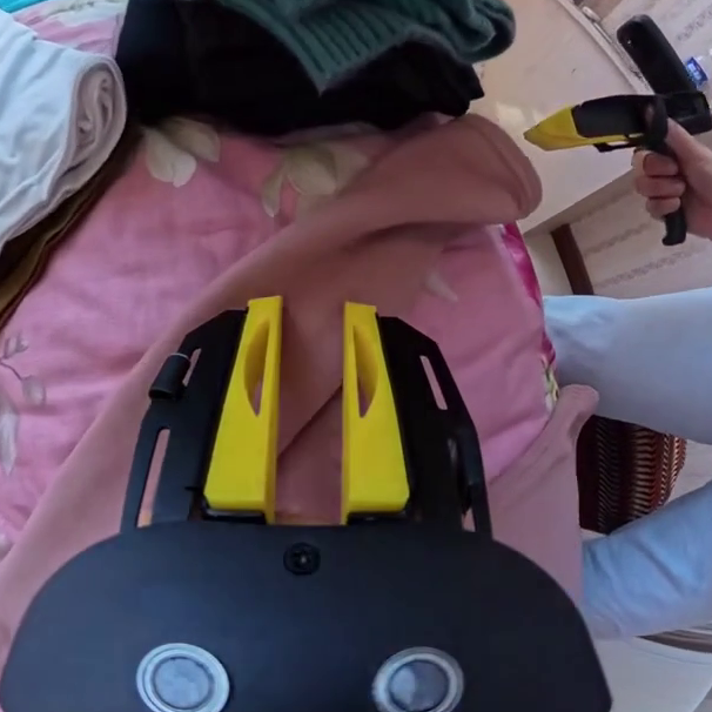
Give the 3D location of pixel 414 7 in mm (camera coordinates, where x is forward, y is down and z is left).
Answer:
(122, -199, -43)

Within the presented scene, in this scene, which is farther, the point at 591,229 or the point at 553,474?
the point at 591,229

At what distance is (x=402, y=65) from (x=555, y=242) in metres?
1.311

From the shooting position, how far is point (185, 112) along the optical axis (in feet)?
0.563

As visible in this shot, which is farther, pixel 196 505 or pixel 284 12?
pixel 284 12

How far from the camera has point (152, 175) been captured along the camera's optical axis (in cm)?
16.4

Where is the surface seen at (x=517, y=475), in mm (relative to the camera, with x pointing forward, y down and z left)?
(235, 94, -124)

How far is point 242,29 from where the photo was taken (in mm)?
108

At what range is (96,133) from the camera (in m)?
0.128

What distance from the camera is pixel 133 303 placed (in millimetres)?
157

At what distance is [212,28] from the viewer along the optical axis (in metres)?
0.105

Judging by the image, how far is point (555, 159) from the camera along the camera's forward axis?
83.7 cm

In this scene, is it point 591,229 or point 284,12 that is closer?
point 284,12

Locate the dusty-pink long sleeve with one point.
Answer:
(404, 207)

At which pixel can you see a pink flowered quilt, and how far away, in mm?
[135,276], 159 mm

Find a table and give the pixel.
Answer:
(561,64)

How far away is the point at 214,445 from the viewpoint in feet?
0.238

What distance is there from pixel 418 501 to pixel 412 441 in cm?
1.5

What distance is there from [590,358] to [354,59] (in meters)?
0.390

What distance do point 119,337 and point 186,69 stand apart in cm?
16.2
